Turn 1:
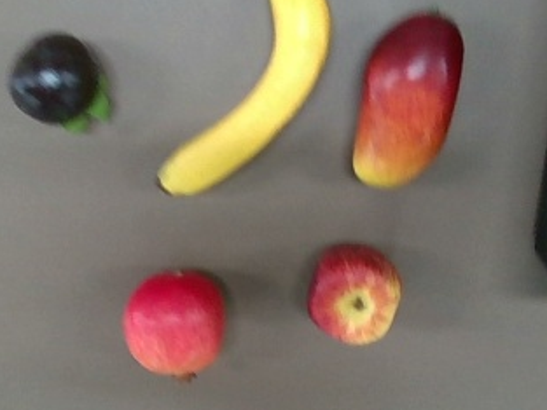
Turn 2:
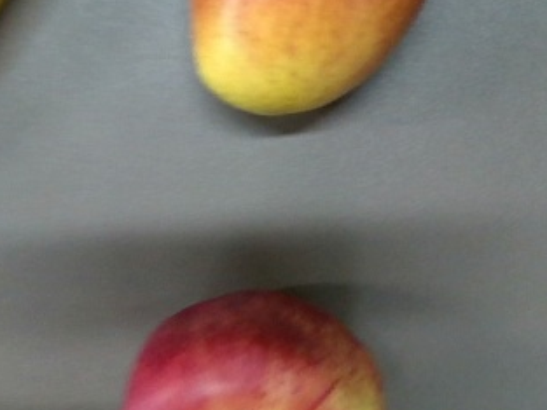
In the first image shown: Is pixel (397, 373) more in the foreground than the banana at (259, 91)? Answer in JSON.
{"result": false}

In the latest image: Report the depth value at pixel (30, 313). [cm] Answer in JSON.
{"result_cm": 20.6}

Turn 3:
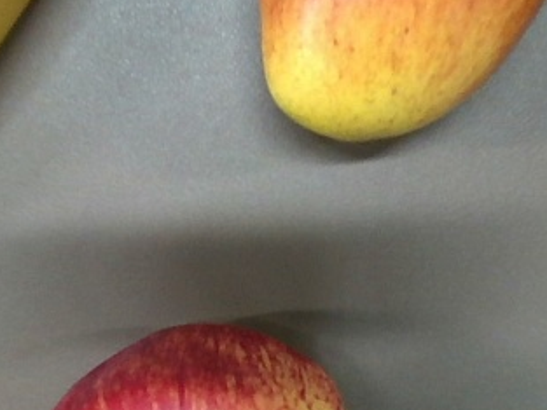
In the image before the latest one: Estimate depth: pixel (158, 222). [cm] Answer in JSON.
{"result_cm": 20.3}

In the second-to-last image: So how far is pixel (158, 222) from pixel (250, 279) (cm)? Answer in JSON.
{"result_cm": 3.3}

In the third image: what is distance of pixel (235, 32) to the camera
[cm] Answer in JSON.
{"result_cm": 16.5}

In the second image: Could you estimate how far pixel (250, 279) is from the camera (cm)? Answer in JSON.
{"result_cm": 20.6}

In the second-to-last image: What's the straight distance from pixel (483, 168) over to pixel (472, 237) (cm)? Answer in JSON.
{"result_cm": 2.1}

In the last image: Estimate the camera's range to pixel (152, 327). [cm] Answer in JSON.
{"result_cm": 17.4}

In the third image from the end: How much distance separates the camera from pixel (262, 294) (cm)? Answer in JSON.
{"result_cm": 54.3}

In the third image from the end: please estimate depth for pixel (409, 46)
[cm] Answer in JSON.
{"result_cm": 44.1}

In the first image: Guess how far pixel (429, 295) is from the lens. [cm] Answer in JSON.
{"result_cm": 54.2}

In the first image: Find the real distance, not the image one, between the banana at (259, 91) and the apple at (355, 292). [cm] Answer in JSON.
{"result_cm": 15.5}

